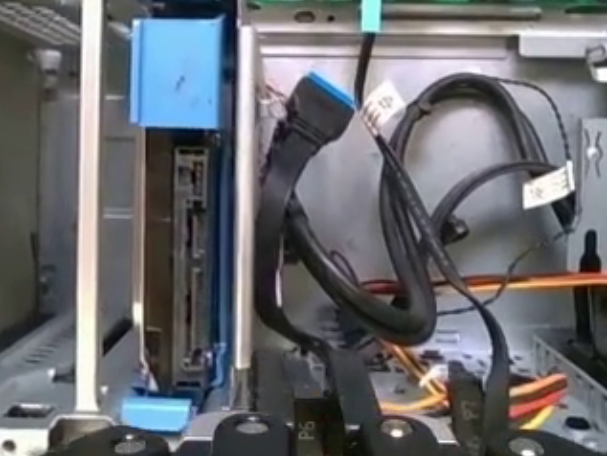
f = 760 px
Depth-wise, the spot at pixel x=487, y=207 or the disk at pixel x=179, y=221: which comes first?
the disk at pixel x=179, y=221
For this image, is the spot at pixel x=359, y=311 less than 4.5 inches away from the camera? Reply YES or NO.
NO
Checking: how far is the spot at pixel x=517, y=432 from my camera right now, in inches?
5 inches
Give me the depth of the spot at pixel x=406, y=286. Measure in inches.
10 inches
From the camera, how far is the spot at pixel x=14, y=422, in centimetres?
19 centimetres
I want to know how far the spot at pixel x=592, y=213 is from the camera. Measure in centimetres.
29 centimetres
